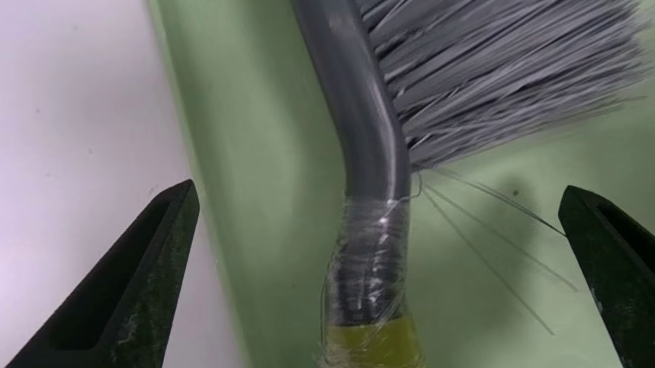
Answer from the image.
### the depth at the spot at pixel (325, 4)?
Roughly 109 mm.

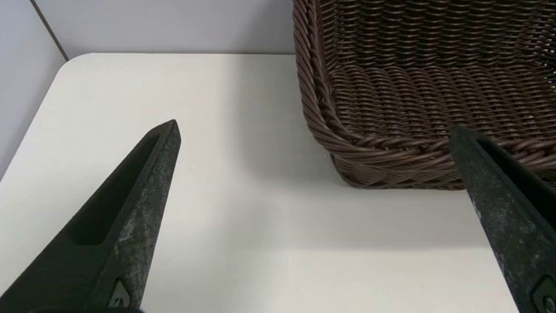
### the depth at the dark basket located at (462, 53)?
Roughly 345 mm.

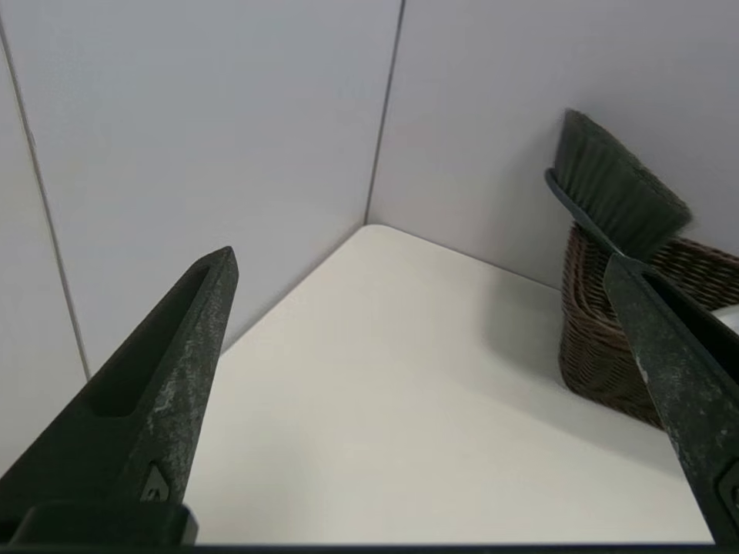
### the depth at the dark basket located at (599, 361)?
Roughly 391 mm.

